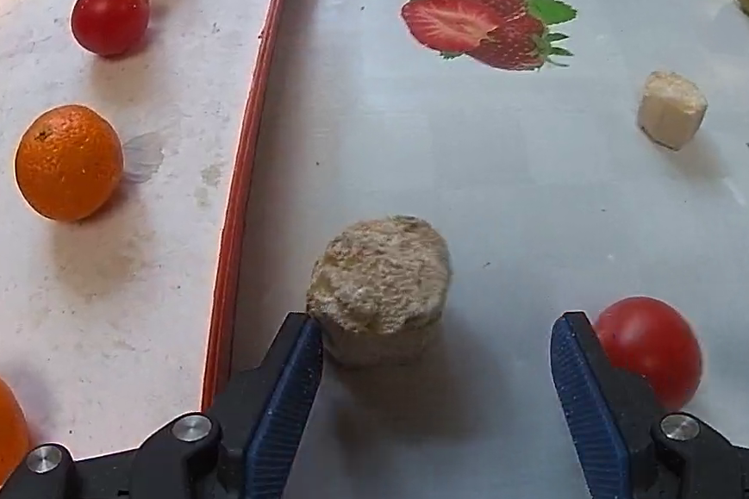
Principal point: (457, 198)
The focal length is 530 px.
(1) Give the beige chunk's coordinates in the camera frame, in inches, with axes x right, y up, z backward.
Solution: (-0.5, -1.0, -4.6)
